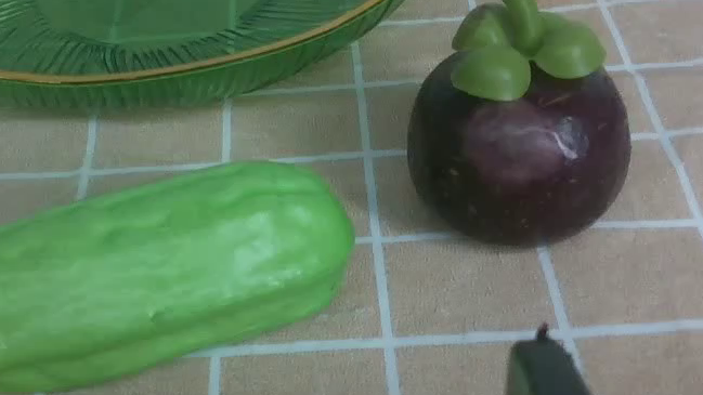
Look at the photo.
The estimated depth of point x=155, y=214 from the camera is 24.6 cm.
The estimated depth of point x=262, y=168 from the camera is 26.0 cm.
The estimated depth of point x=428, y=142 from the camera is 28.1 cm.
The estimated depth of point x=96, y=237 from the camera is 24.2 cm.
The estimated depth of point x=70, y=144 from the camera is 34.0 cm.
